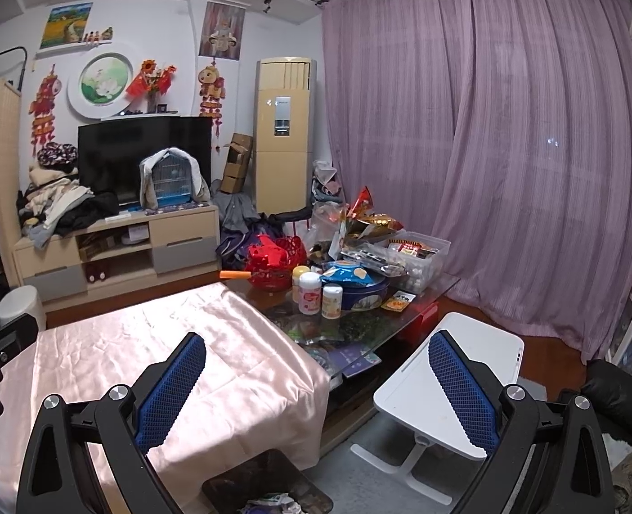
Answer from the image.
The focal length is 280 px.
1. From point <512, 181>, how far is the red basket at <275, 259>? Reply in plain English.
The distance is about 140.3 centimetres.
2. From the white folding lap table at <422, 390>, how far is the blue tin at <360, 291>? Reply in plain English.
The distance is about 31.7 centimetres.
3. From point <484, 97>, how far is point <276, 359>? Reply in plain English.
The distance is about 174.0 centimetres.
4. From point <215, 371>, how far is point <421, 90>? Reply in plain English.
The distance is about 197.1 centimetres.
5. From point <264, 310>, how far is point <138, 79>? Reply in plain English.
The distance is about 202.4 centimetres.
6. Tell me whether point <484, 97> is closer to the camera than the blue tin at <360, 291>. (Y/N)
N.
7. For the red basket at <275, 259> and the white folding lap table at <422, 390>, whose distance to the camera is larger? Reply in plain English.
I think the red basket.
